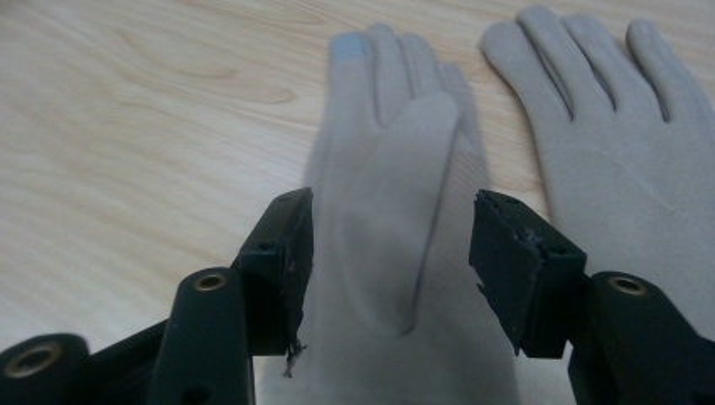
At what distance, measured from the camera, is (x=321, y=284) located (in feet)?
0.486

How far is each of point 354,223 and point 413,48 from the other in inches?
4.54

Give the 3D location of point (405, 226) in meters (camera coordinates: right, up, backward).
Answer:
(0.020, -0.010, -0.154)

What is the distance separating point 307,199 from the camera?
97 millimetres

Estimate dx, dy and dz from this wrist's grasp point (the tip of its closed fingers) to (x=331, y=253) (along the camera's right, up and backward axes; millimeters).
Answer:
(-20, -15, -42)

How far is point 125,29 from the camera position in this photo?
240mm

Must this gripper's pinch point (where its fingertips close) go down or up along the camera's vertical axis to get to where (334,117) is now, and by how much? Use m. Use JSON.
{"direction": "up", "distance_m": 0.051}

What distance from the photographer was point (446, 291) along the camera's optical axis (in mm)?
135

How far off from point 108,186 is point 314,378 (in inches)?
5.43

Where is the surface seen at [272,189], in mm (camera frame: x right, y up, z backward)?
(-40, 6, -175)

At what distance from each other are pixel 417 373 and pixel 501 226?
7.4cm

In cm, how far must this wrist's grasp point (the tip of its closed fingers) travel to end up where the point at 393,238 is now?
4.2

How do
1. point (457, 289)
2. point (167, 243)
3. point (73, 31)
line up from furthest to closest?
point (73, 31), point (167, 243), point (457, 289)

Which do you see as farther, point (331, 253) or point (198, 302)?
point (331, 253)

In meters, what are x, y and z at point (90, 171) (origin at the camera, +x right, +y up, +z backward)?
(-0.136, 0.016, -0.186)

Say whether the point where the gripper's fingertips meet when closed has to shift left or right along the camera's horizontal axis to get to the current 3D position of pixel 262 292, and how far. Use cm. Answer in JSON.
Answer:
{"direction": "left", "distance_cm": 2.8}

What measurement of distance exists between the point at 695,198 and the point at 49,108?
1.055 feet

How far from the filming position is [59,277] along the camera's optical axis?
0.159 meters

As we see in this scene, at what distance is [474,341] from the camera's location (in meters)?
0.121

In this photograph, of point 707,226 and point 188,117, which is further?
point 188,117

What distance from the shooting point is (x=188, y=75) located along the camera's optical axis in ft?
0.709

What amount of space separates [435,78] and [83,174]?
0.189 meters

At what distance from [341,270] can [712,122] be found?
175 mm

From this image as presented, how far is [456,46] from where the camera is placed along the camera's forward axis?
21.6 centimetres

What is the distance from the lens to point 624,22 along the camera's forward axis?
22.0 cm

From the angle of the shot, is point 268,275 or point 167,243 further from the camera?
point 167,243

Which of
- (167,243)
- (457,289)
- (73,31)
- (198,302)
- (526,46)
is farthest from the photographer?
(73,31)
